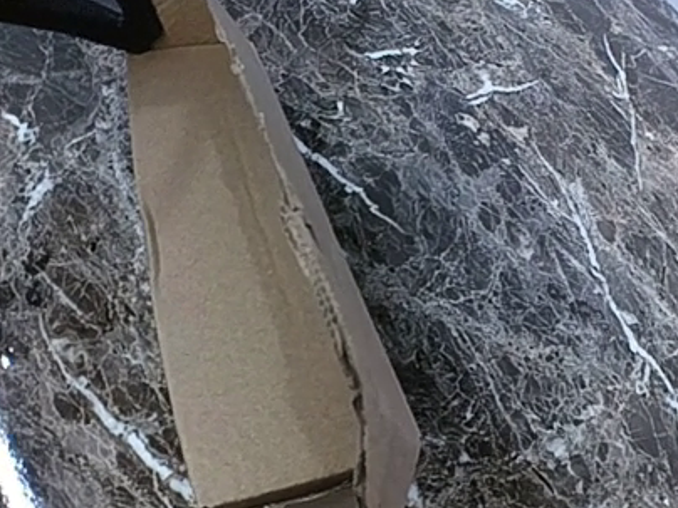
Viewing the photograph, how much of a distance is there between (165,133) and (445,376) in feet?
0.551

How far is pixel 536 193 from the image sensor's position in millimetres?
333

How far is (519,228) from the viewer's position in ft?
1.042

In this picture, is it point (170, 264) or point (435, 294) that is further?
point (435, 294)

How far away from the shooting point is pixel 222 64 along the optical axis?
20.2cm

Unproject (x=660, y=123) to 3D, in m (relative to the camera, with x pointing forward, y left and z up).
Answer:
(0.400, -0.255, 0.104)

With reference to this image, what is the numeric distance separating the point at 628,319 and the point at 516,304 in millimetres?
77

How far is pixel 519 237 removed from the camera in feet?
1.034

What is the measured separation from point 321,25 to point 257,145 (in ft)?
0.709

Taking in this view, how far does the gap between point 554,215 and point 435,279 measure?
3.75 inches

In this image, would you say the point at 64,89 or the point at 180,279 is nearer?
the point at 180,279

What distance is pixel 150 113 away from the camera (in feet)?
0.631

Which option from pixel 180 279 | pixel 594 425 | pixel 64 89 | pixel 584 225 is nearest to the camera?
pixel 180 279

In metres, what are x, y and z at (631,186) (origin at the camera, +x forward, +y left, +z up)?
(0.357, -0.200, 0.046)

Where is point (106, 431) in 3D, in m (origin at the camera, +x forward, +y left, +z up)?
(0.223, 0.099, -0.075)

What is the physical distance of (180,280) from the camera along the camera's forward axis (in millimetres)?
161

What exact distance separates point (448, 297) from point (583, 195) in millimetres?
128

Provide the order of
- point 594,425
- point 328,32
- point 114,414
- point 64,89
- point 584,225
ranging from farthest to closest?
point 328,32
point 584,225
point 64,89
point 594,425
point 114,414

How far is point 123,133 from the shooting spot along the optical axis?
293mm

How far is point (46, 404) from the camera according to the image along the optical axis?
222mm

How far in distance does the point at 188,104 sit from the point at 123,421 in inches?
5.26

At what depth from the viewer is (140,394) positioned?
234 millimetres
